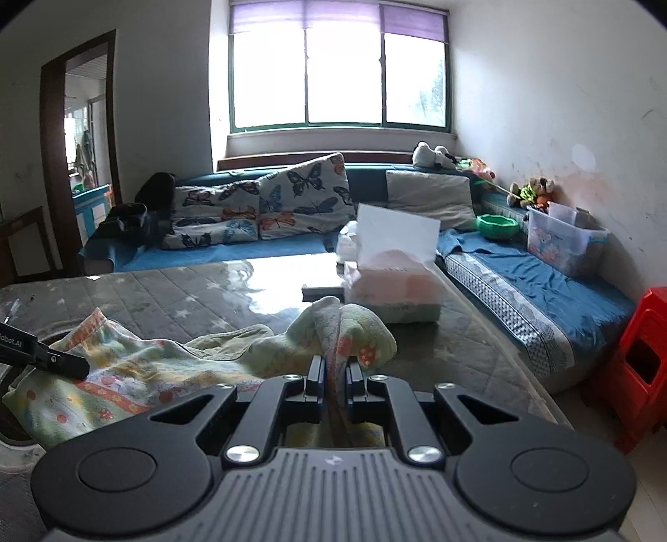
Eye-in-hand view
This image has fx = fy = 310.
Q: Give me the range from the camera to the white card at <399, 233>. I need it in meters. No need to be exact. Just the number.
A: 0.4
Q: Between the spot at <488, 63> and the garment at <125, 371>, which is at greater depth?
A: spot at <488, 63>
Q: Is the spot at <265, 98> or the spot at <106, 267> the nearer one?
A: spot at <106, 267>
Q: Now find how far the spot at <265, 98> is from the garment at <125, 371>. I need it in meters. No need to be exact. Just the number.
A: 2.8
